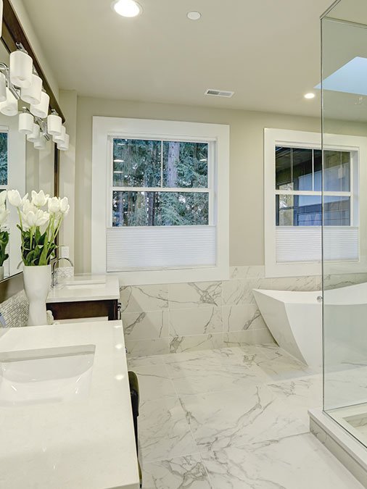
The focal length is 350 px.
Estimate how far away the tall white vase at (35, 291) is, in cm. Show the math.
Endpoints: (36, 265), (38, 325)
True size ≈ 31.1 cm
Size in pixels = sqrt((38 - 36)^2 + (325 - 265)^2) = 60 px
Distance = focal length * true size / size in pixels = 350 * 31.1 / 60 = 181.4 cm
